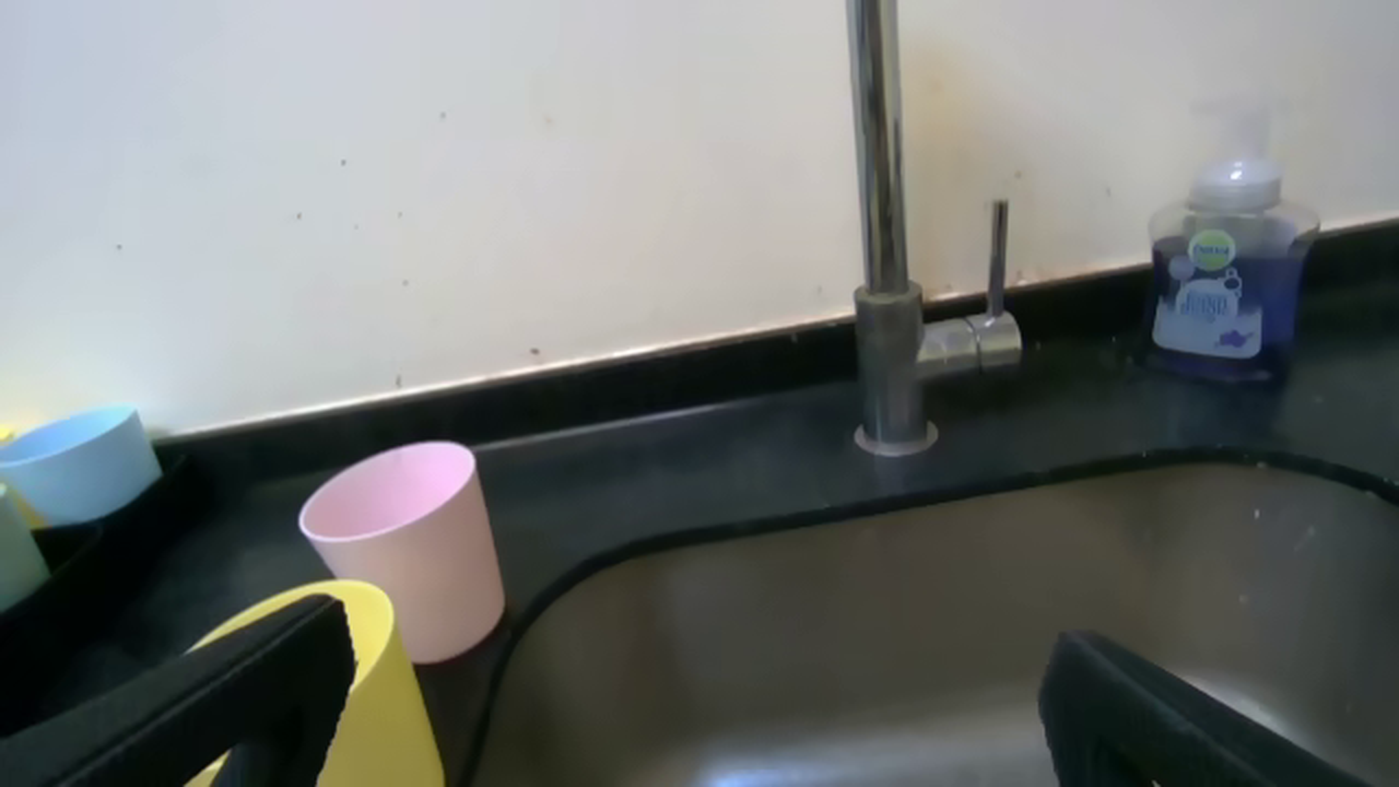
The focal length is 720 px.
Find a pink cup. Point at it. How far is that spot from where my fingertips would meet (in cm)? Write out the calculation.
Where the fingertips would meet: pixel (698, 620), depth ~ 9.9 cm
Pink cup: pixel (416, 525), depth ~ 29.0 cm
Forward = object depth - fingertip depth = 29.0 - 9.9 = 19.1 cm
Right of the fingertips ~ -11.4 cm
Down from the fingertips ~ 2.0 cm
Distance = sqrt(forward**2 + right**2 + down**2) = sqrt(19.1**2 + (-11.4)**2 + 2.0**2) = 22.3 cm
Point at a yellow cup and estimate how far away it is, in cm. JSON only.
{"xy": [381, 753], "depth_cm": 21.8}
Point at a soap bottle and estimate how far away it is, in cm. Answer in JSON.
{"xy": [1231, 237], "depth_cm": 39.2}
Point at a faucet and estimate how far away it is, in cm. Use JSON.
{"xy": [914, 353], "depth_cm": 39.0}
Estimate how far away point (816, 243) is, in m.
0.469
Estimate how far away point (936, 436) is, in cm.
41.0
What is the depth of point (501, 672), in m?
0.314
